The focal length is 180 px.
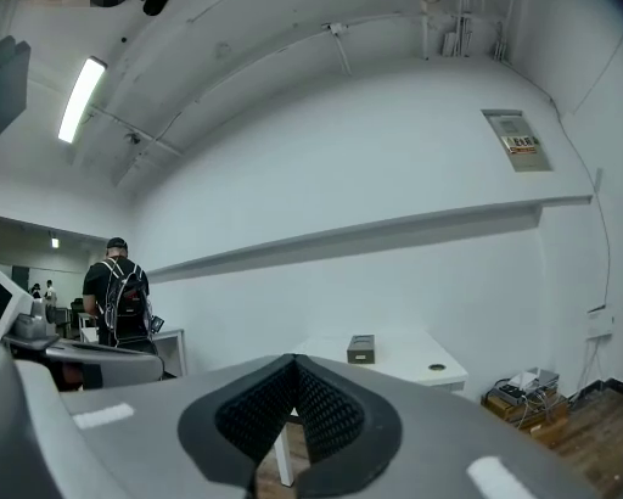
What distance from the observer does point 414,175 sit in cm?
108.0

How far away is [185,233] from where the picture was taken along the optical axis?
1.81m

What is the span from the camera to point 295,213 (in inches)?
52.43

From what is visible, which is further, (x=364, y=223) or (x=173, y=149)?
(x=173, y=149)

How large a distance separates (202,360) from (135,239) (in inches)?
97.39

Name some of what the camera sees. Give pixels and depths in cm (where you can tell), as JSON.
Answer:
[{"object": "small framed notice", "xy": [518, 140]}, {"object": "white wall", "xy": [377, 189], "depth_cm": 114.9}]

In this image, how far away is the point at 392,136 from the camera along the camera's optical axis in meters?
1.18

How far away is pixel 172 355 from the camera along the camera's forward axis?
170.9cm

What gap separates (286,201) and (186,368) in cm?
227.3

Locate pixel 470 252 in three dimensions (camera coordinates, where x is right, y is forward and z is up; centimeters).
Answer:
(104.8, 101.0, 0.1)

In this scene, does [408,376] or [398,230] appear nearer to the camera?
[408,376]

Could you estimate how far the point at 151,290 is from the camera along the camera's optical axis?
2.23 metres

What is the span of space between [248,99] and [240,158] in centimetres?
81.1

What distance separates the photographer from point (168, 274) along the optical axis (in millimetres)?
2076

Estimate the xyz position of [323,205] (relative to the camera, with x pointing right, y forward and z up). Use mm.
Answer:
(81, 1265, 308)

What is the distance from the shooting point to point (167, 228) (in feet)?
6.55

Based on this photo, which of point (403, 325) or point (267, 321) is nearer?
point (403, 325)

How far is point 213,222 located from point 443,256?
192.5 cm
